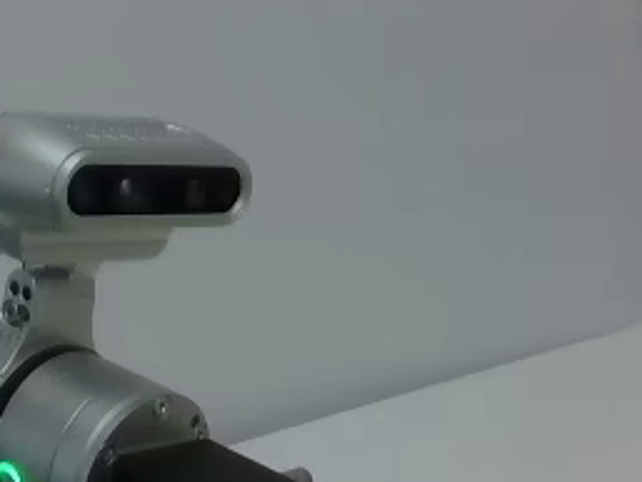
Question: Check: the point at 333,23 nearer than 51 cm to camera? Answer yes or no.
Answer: no

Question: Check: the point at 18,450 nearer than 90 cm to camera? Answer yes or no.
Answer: yes

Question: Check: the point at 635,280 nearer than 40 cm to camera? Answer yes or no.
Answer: no

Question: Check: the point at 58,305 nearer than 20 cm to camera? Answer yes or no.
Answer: no

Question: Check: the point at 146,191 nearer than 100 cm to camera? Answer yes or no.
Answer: yes

